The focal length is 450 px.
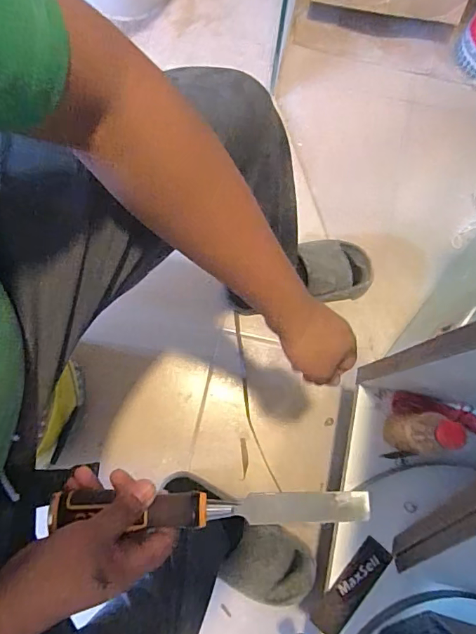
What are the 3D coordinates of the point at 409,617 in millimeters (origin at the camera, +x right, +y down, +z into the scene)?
(227, 397, 607)

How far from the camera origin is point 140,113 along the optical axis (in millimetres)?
285

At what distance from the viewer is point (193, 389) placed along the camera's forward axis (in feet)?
2.746

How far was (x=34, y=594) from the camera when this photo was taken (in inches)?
12.92

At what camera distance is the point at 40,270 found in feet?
1.281

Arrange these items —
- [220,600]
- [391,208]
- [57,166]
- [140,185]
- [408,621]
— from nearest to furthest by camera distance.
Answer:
1. [140,185]
2. [57,166]
3. [408,621]
4. [220,600]
5. [391,208]

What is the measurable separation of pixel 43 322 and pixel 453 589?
2.039 feet

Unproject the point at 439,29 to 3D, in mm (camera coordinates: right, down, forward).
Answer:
(451, -645, 1003)

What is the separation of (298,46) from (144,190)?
3.044 feet

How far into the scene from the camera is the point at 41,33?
22.4 centimetres

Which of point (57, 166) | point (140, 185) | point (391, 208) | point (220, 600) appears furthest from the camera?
point (391, 208)

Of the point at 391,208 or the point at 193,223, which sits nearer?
the point at 193,223

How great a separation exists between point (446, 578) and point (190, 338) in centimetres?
54.4

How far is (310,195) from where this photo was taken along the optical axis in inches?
35.92

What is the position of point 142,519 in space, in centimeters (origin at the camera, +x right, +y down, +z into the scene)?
(-8.1, 17.1, 38.8)

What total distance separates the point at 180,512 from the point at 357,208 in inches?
29.93

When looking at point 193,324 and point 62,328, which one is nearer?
point 62,328

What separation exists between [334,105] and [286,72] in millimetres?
140

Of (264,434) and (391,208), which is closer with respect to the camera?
(264,434)

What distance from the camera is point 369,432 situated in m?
0.680

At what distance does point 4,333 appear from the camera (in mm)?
344

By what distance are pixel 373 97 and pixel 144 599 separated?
42.02 inches

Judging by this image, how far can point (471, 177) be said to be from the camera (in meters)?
0.968
